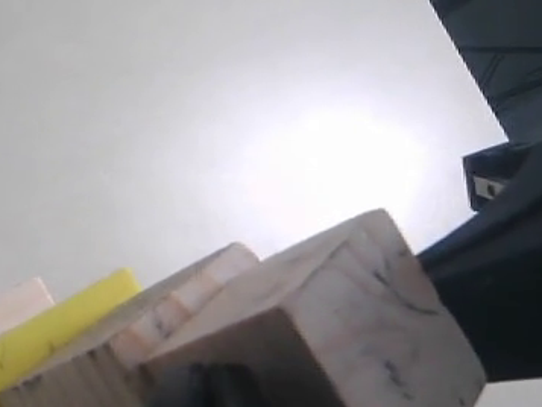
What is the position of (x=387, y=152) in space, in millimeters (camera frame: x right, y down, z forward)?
(97, -43, 641)

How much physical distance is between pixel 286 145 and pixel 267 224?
0.248 ft

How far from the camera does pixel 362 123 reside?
62.9cm

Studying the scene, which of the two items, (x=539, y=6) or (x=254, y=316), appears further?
(x=539, y=6)

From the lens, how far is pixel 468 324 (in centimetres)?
15.5

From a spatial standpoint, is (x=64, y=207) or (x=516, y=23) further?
(x=516, y=23)

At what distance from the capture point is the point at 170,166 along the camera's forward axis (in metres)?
0.45

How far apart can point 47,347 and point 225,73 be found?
1.198 ft

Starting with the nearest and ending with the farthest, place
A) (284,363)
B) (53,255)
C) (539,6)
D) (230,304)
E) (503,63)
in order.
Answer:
(284,363)
(230,304)
(53,255)
(503,63)
(539,6)

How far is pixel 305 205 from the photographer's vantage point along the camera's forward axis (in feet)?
1.73

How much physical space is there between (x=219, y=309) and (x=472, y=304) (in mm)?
53

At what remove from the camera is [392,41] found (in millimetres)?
729

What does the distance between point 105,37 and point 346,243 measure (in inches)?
13.99

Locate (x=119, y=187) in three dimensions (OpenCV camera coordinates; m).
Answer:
(-0.084, -0.009, 0.409)

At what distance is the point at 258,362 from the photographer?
11.7cm

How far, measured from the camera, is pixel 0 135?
365 millimetres

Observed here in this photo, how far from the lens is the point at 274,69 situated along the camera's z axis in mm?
566

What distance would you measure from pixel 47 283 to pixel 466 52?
8.233 ft

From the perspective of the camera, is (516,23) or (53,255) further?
(516,23)

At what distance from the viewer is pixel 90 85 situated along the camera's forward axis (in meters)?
0.42

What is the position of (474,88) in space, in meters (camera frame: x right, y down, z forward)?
(0.216, -0.122, 0.828)

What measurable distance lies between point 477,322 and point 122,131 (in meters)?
0.31

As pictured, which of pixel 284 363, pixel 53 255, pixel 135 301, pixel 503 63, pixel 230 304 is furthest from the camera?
pixel 503 63
